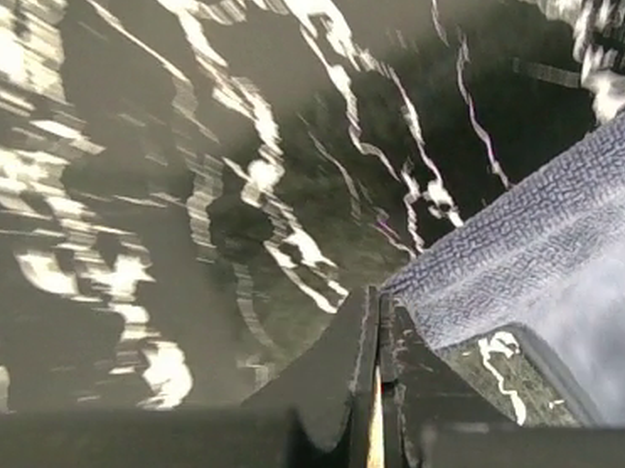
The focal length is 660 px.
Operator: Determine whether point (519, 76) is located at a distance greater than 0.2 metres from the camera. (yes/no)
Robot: Yes.
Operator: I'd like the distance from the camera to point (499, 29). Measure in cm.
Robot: That's 28.6 centimetres.
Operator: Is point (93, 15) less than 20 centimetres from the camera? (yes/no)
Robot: No.
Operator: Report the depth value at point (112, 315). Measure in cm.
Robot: Depth: 32.8 centimetres.
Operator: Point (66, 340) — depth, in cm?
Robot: Maybe 33.4 centimetres.
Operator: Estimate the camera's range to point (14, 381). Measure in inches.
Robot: The depth is 13.4 inches.
